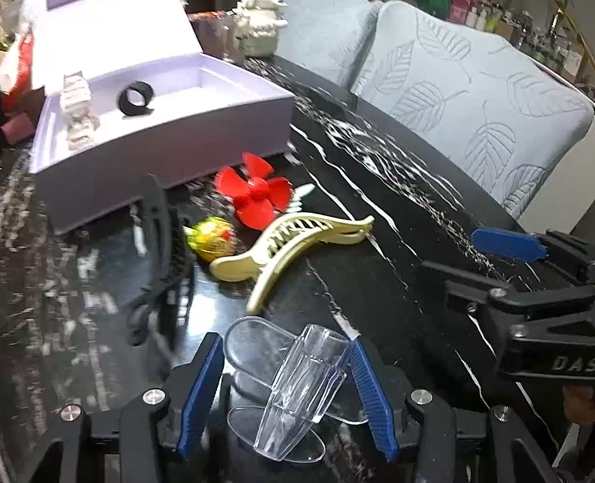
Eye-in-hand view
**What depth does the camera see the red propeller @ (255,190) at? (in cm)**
~18.6 cm.

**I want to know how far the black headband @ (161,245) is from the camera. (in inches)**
~6.1 in.

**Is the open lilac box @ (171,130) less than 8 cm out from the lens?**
No.

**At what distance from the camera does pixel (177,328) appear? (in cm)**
~14.4 cm.

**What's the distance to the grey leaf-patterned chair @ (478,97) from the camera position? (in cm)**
~39.2 cm.

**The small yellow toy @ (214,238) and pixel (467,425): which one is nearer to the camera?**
Pixel (467,425).

